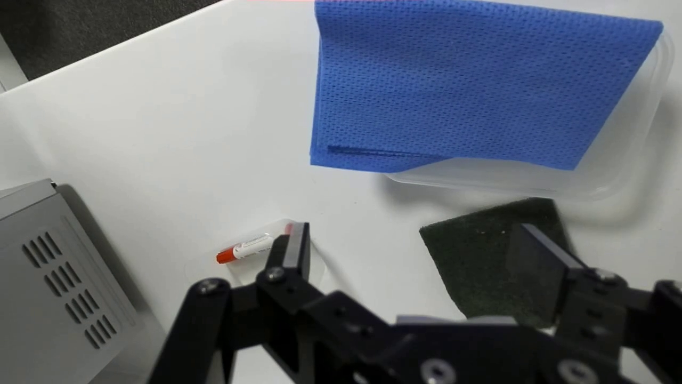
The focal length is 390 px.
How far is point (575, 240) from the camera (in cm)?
34.4
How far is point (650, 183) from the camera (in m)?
0.304
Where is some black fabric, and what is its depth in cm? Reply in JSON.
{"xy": [495, 250], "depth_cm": 36.0}
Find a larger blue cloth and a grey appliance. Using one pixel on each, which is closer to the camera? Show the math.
Larger blue cloth: at (469, 81), depth ≈ 25.4 cm
Grey appliance: at (54, 278), depth ≈ 52.9 cm
Depths: 25.4 < 52.9
Answer: larger blue cloth
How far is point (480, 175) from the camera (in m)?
0.343
